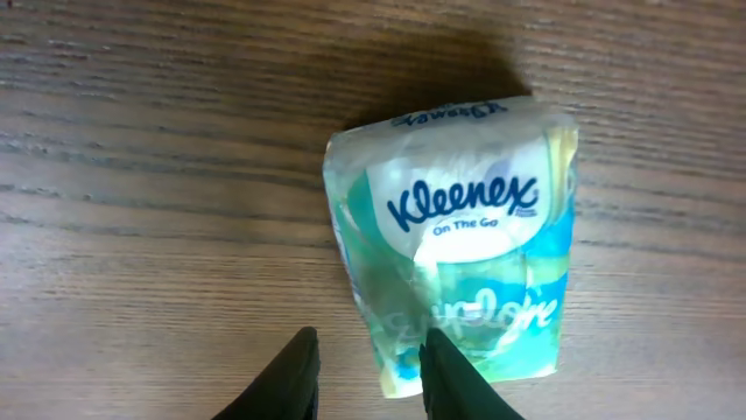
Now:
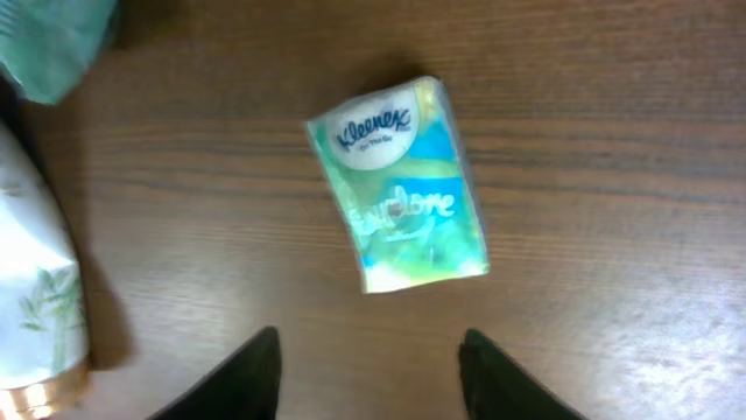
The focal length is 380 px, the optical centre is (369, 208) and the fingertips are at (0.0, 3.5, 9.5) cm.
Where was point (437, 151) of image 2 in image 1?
[561, 244]
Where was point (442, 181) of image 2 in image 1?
[552, 285]
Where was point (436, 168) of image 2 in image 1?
[554, 269]
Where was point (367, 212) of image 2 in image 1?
[421, 319]
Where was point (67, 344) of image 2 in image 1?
out of view
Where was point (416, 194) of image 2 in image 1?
[513, 303]
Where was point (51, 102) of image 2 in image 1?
out of view
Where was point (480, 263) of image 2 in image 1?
[551, 362]
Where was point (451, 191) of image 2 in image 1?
[556, 295]
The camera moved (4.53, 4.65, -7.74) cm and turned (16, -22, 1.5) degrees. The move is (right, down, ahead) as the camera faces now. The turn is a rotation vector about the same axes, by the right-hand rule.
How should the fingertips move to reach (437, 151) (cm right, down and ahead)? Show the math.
In image 1: (561, 244)
Lens distortion: small
Without the rotation = (561, 244) rotated by (-16, 22, -1.5) degrees = (839, 385)
Parallax in x = 839 - 437 = 402 px
Pixels from centre = 839 - 369 = 470 px
Depth = (focal length * move right - pixels from centre * move ahead) / parallax = (380 * 4.53 - 470 * (-7.74)) / 402 = (1721.4 - (-3637.8)) / 402 = 5359.2 / 402 = 13.3 cm
Right of the camera = (x - centre x) * depth / focal length = (437 - 369) * 13.3 / 380 = 2.4 cm
Down from the camera = (y - centre y) * depth / focal length = (151 - 208) * 13.3 / 380 = -2.0 cm
From the fingertips = (right, down, depth) - fingertips = (2.4, -2.0, 13.3) - (0.0, 3.5, 9.5) = (2.4, -5.5, 3.8) cm
Between the fingers? no
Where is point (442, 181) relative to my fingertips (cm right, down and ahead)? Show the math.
In image 1: (552, 285)
Lens distortion: small
Without the rotation = (552, 285) rotated by (-16, 22, -1.5) degrees = (840, 451)
Parallax in x = 840 - 442 = 398 px
Pixels from centre = 840 - 369 = 471 px
Depth = (focal length * move right - pixels from centre * move ahead) / parallax = (380 * 4.53 - 471 * (-7.74)) / 398 = (1721.4 - (-3645.54)) / 398 = 5366.94 / 398 = 13.5 cm
Right of the camera = (x - centre x) * depth / focal length = (442 - 369) * 13.5 / 380 = 2.6 cm
Down from the camera = (y - centre y) * depth / focal length = (181 - 208) * 13.5 / 380 = -1.0 cm
From the fingertips = (right, down, depth) - fingertips = (2.6, -1.0, 13.5) - (0.0, 3.5, 9.5) = (2.6, -4.5, 4.0) cm
Between the fingers? no
